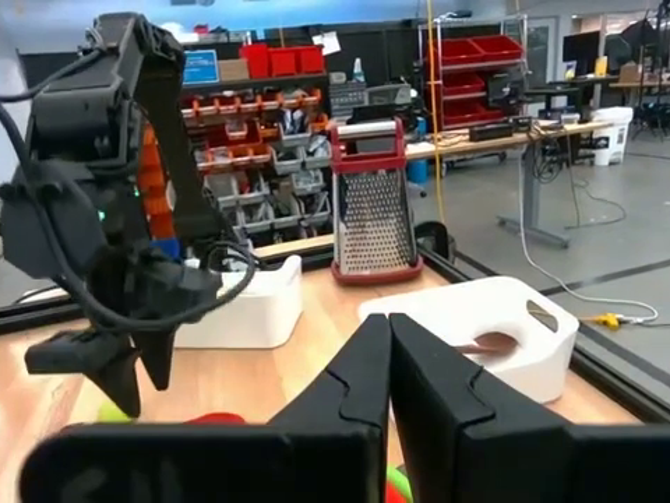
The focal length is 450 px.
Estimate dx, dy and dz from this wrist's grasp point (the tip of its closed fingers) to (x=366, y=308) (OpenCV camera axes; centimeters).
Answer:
(2.3, 4.3, 39.4)

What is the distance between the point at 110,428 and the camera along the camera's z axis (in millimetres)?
35

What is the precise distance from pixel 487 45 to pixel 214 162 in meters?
3.781

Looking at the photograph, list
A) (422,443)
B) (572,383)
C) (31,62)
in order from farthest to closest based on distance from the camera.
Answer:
(31,62) → (572,383) → (422,443)

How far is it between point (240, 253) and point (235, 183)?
1.651 metres

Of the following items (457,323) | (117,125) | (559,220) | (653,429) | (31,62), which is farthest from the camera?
(31,62)

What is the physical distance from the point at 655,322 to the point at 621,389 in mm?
1944

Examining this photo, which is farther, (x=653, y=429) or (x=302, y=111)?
(x=302, y=111)

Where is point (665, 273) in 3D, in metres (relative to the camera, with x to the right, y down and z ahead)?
(1.791, 0.118, 2.409)

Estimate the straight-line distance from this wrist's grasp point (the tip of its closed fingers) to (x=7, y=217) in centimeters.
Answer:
29.6

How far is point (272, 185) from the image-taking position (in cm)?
243.2

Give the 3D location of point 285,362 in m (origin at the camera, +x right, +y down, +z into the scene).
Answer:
(-0.062, 0.139, 0.564)

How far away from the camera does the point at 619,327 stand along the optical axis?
198.7 cm

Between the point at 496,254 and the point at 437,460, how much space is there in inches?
117.89

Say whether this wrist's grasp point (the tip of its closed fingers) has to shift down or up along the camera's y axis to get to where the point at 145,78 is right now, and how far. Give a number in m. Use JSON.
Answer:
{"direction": "up", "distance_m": 0.239}

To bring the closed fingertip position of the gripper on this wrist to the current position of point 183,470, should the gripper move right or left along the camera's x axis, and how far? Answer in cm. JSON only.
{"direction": "left", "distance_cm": 2.4}

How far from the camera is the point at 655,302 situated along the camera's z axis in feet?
7.050

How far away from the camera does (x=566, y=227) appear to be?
10.584 ft

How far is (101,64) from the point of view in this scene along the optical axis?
41.5 centimetres

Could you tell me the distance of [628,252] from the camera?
270.6 centimetres

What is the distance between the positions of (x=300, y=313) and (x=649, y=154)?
5701 millimetres

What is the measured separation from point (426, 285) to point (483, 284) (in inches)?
7.68

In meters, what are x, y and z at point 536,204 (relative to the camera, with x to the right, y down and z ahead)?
(1.361, -0.315, 3.031)

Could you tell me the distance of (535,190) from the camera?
2986mm

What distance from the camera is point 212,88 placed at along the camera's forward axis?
2196 mm

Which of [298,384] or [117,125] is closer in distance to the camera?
[117,125]

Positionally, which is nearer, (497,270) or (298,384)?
(298,384)
